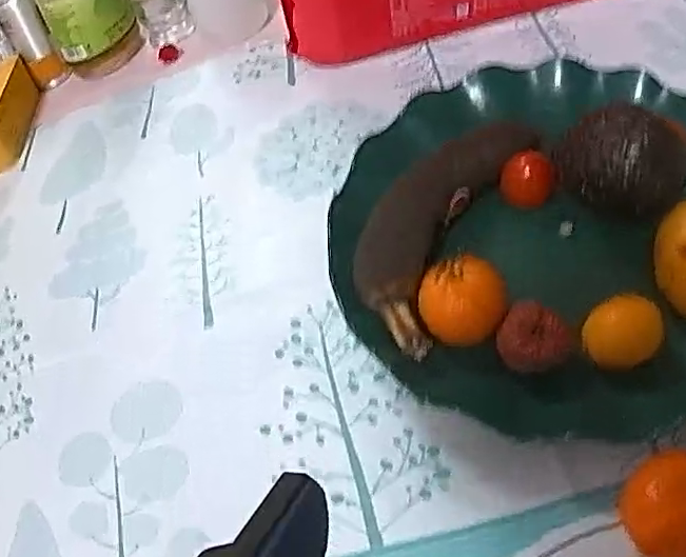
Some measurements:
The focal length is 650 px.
### How far is the avocado at x=620, y=158 beyond the tangerine at x=675, y=508 as seen from the camera in millimeters?
~73 mm.

### How far is the spot at x=169, y=186 beyond the brown banana at x=415, y=211 as seen from the camera in millimeters?
~108 mm.

### How far is the spot at x=84, y=24 beyond the spot at x=336, y=384 as seen from the camera in millimeters?
~176 mm.

### How far is the spot at x=261, y=94 beyond the spot at x=64, y=385 as seen from the camera in millimeters?
~103 mm.

